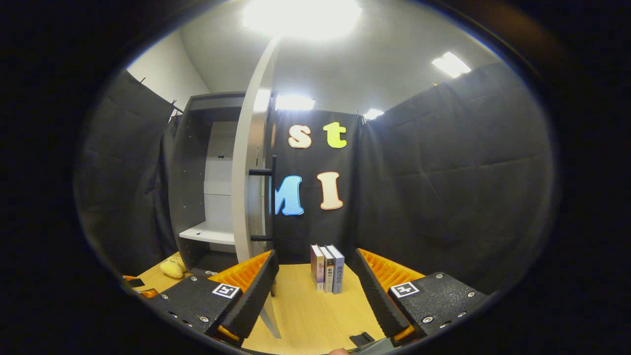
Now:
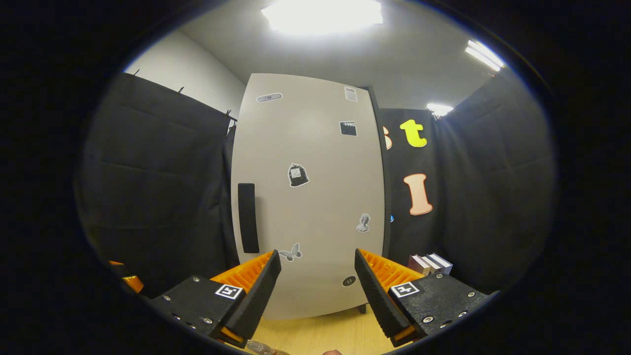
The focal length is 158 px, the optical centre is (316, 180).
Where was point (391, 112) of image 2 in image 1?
[319, 114]
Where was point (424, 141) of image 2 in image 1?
[344, 142]
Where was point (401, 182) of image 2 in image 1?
[314, 178]
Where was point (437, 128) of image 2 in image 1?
[361, 131]
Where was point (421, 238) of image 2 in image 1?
[330, 231]
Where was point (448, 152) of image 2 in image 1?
[365, 154]
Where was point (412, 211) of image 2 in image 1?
[323, 205]
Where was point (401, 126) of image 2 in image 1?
[324, 127]
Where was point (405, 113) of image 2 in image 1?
[332, 116]
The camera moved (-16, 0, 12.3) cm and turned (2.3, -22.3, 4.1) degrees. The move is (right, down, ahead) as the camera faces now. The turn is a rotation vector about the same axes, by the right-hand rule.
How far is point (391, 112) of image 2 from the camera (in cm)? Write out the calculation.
In image 1: (319, 114)
Lens distortion: too large to triangulate
Estimated depth: about 110.3 cm
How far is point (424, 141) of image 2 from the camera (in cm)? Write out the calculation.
In image 1: (344, 142)
Lens distortion: too large to triangulate
Estimated depth: about 96.5 cm
